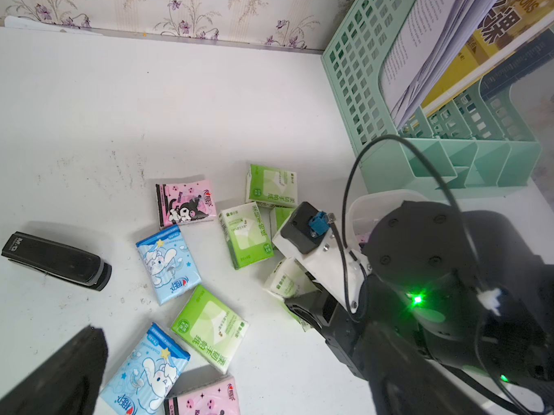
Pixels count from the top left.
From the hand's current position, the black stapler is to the left.
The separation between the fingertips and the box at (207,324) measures twenty-three centimetres.
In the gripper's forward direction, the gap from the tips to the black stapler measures sixteen centimetres.
